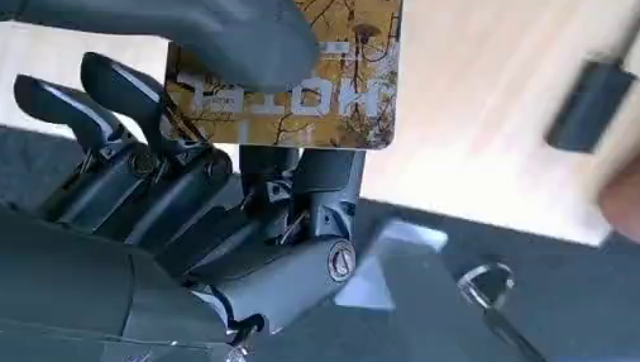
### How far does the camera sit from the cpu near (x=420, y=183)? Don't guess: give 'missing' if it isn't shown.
missing

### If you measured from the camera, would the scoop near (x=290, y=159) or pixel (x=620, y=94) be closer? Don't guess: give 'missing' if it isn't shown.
missing

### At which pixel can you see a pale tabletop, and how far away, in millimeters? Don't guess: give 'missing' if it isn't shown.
(x=516, y=19), 330 millimeters

